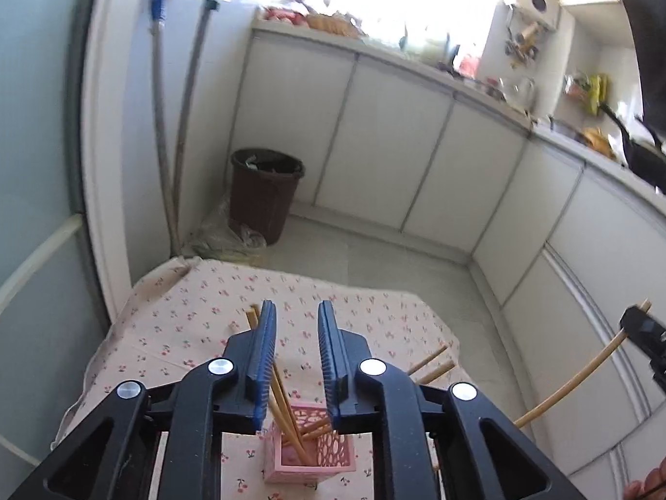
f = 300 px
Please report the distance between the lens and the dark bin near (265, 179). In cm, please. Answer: 92.5 centimeters
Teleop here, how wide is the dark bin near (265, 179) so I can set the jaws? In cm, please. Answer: 21.2 centimeters
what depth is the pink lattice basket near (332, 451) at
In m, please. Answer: 0.257 meters
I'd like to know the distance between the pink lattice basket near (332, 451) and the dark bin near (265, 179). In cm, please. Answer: 79.5 centimeters
